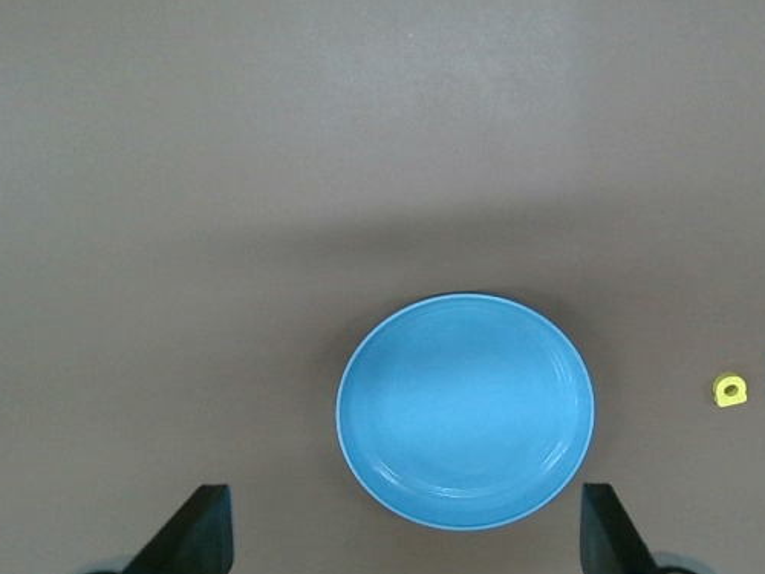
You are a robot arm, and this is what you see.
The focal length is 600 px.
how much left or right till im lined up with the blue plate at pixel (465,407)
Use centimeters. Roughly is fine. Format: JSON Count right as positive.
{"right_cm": 3}
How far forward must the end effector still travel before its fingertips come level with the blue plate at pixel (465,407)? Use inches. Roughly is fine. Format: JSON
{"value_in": 12}
